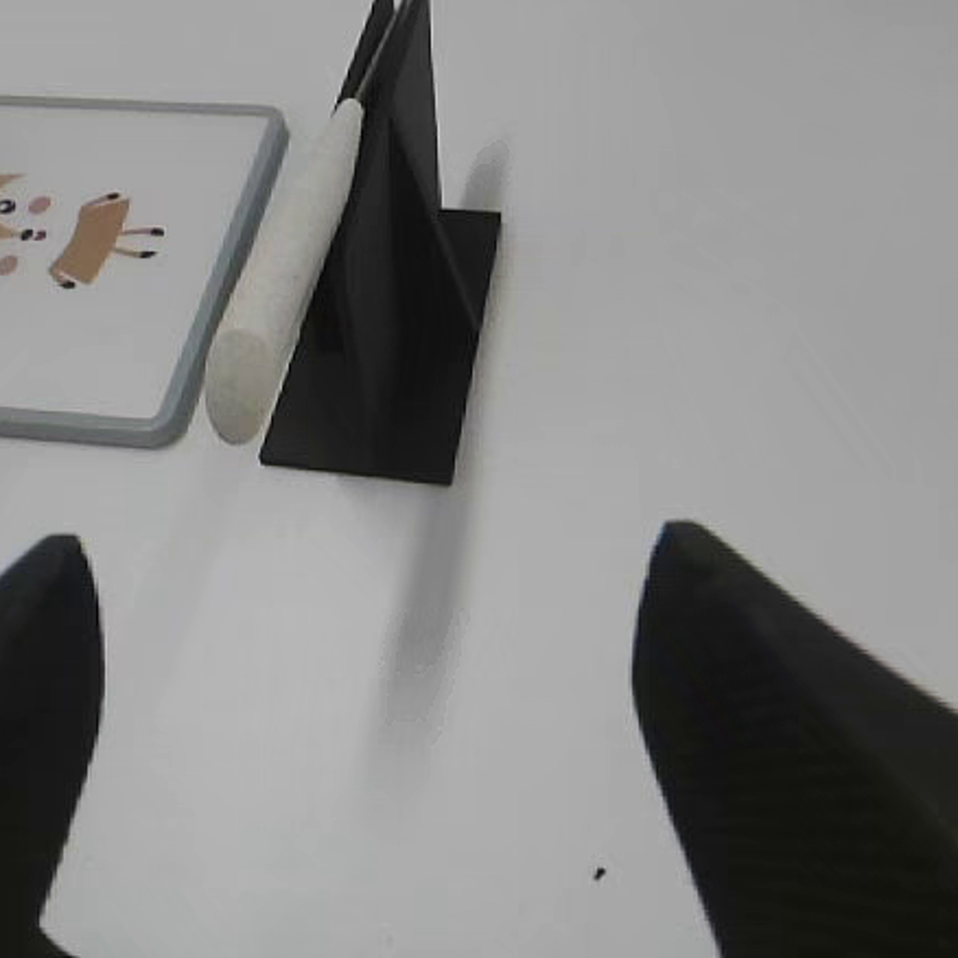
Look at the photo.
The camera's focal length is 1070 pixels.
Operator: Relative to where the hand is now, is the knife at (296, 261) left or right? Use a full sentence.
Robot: Relative to the gripper, the knife at (296, 261) is on the left.
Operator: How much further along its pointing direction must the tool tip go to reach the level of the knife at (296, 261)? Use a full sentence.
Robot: Moving straight along its axis, the tool tip reaches the level of the knife at (296, 261) after 0.185 meters.
